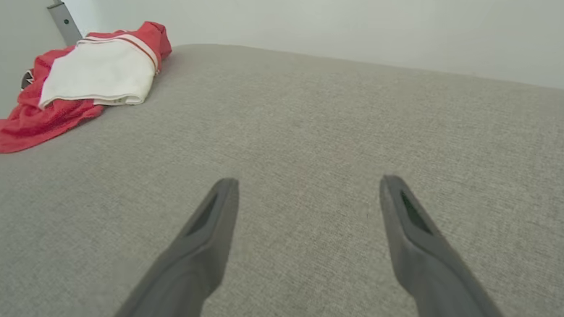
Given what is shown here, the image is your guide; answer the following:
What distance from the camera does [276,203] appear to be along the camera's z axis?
0.218 meters

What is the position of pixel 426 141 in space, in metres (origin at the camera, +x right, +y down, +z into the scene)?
(0.101, -0.012, 0.237)

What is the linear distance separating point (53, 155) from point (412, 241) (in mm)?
350

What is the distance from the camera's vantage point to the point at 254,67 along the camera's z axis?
426 mm

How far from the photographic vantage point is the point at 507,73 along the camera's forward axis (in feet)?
1.478

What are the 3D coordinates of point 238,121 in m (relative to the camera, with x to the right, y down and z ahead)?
(-0.036, -0.031, 0.308)

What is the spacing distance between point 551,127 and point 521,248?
0.124 m

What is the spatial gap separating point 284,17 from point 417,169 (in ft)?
1.646

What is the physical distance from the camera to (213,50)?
0.525 metres

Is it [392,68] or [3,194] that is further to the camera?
[392,68]

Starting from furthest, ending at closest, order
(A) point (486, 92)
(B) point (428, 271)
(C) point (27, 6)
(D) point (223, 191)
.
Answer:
(C) point (27, 6) > (A) point (486, 92) > (D) point (223, 191) > (B) point (428, 271)

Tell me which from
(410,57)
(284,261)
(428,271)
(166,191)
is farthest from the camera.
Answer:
(410,57)

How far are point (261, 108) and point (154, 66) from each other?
0.187 meters

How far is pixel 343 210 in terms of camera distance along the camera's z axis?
0.201 m

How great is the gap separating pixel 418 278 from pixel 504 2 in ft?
1.538

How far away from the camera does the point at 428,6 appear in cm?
47.3

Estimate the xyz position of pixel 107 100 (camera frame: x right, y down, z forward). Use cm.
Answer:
(-18.1, -6.0, 39.4)

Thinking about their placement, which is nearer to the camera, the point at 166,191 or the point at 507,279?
the point at 507,279

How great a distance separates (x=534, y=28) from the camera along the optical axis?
403mm

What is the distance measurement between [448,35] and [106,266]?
1.592ft

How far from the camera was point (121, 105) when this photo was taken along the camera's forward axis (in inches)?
15.62

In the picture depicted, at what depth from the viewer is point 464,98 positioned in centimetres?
28.5

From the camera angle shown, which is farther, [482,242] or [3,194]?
[3,194]
